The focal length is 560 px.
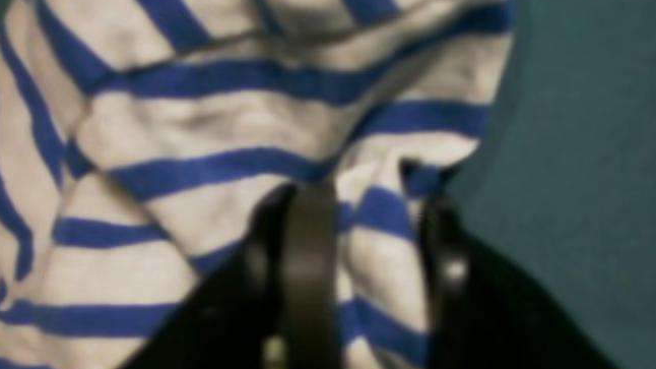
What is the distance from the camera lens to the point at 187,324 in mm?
78

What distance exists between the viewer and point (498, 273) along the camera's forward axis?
8.5 centimetres

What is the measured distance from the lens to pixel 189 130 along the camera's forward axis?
0.11 meters

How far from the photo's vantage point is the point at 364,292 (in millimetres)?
95

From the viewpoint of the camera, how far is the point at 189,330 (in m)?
0.08

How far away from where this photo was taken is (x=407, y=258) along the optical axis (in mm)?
94

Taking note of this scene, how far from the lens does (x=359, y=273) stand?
0.10 meters
